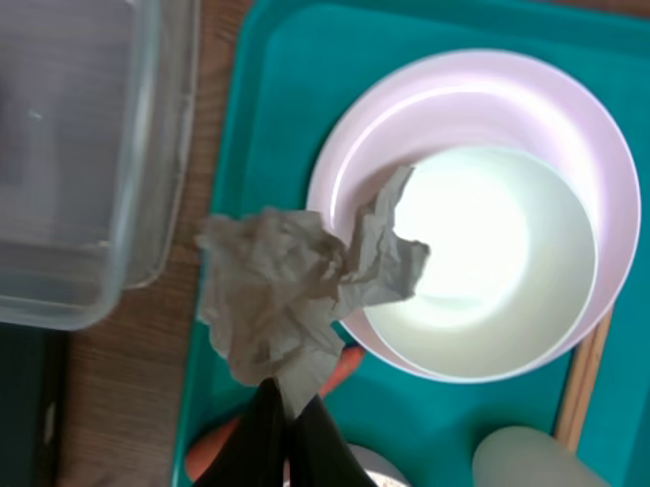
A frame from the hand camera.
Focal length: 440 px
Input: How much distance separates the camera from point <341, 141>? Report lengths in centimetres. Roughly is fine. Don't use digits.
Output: twenty-five centimetres
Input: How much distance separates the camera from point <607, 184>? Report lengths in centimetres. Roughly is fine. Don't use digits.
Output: twenty-six centimetres
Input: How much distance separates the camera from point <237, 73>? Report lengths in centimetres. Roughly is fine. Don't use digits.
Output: twenty-four centimetres
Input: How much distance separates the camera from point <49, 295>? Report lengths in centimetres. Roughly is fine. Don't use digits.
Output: twenty-six centimetres
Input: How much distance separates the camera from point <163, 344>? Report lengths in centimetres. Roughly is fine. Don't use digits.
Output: twenty-seven centimetres
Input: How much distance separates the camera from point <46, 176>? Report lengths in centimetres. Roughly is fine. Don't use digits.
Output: twenty-five centimetres
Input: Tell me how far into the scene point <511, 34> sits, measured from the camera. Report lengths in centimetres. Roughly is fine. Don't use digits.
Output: twenty-six centimetres
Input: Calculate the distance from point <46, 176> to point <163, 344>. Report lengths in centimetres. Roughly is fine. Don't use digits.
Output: thirteen centimetres
